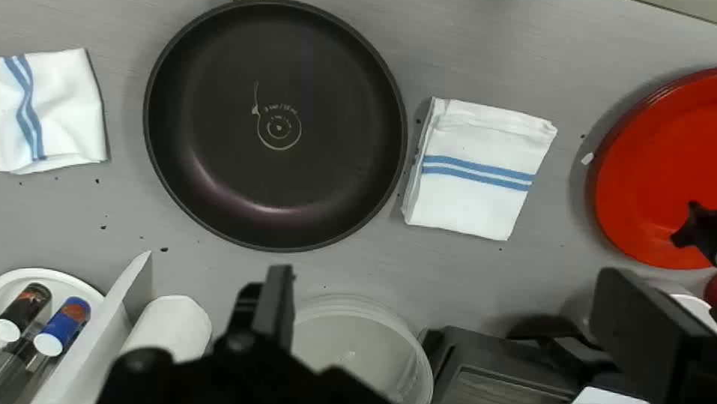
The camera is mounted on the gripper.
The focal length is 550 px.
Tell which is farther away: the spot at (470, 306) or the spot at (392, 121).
spot at (470, 306)
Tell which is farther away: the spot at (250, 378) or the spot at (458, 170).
spot at (458, 170)
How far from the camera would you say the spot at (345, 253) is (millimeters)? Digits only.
775
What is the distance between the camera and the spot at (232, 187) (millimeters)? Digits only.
720
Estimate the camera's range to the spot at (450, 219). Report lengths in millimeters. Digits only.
723
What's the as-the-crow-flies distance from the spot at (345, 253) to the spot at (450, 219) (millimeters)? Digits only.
156
